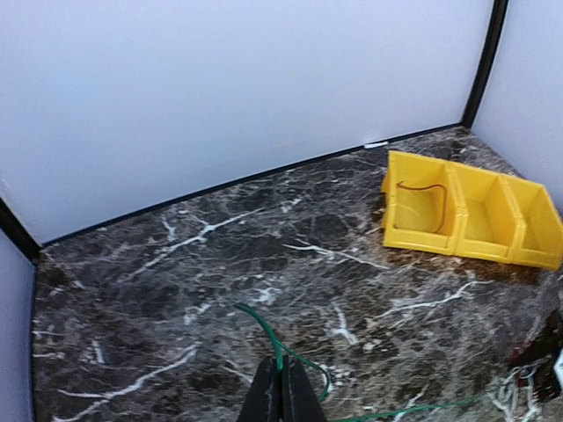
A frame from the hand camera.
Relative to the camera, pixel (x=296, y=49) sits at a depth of 47.1 cm.
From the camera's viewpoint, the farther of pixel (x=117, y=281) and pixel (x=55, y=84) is pixel (x=117, y=281).
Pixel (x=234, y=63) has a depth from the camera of 45.1 cm.
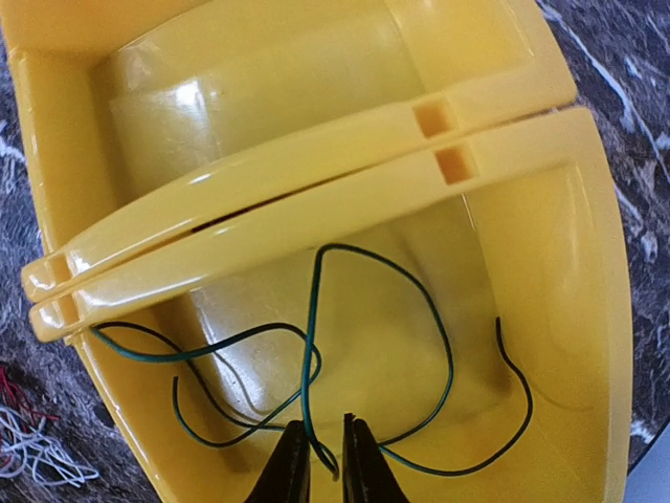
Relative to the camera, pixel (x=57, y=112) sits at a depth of 11.4 cm.
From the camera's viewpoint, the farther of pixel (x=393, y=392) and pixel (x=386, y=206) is pixel (x=393, y=392).
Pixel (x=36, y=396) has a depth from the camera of 16.7 cm.
